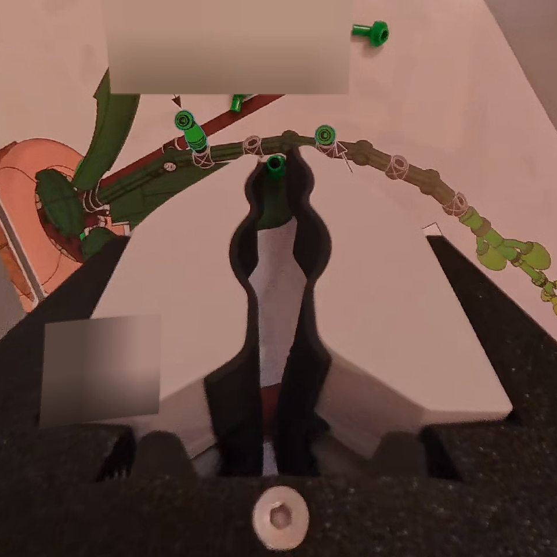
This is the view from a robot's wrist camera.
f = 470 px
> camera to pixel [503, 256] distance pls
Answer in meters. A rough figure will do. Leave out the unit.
0.14
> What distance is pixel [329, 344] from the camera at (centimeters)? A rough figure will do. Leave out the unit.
8
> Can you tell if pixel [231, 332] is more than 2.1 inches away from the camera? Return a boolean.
True
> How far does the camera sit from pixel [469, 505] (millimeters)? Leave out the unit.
55
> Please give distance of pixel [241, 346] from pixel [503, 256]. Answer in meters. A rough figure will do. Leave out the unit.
0.10
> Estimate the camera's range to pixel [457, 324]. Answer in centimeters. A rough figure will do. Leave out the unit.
8
